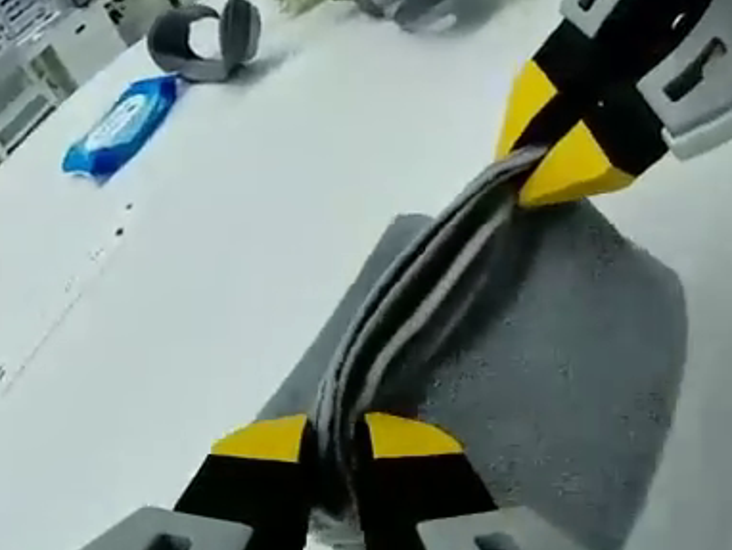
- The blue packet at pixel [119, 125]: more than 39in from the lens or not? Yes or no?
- no
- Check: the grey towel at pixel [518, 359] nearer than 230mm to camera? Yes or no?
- yes
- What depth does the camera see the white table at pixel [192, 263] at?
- The white table at pixel [192, 263] sits about 29.3cm away.
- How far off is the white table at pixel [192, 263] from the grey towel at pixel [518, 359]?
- 24.5cm
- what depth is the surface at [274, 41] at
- Maybe 49.5cm.
